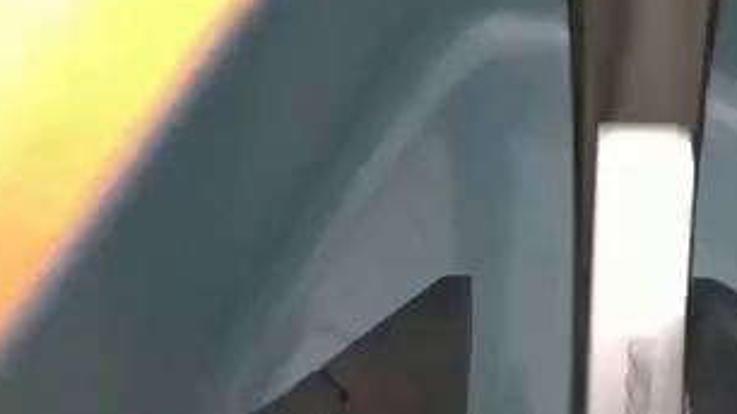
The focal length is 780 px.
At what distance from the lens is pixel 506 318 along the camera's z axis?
183 mm

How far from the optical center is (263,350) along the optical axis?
0.187 meters

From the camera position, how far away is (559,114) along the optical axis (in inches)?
7.70

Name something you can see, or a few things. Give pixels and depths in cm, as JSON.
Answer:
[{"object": "label strip", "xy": [641, 367], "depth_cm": 9.2}]

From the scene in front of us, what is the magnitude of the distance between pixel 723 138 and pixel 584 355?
0.379 feet

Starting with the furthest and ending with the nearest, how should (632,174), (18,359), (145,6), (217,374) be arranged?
1. (145,6)
2. (217,374)
3. (18,359)
4. (632,174)

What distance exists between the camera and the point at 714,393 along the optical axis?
0.087 metres

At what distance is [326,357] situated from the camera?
18.6cm

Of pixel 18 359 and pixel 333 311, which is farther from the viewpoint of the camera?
pixel 333 311

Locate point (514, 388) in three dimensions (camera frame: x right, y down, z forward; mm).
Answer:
(34, 42, 179)

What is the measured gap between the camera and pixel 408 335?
0.084 m

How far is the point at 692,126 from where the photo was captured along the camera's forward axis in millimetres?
93

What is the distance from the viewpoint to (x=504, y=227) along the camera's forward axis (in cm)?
19.0

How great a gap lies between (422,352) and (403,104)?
0.404 feet

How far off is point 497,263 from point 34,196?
11.2 cm

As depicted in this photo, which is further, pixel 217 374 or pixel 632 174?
pixel 217 374

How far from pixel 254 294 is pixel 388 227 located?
35 millimetres

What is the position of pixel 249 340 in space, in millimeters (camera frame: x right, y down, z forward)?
(-26, 30, 187)
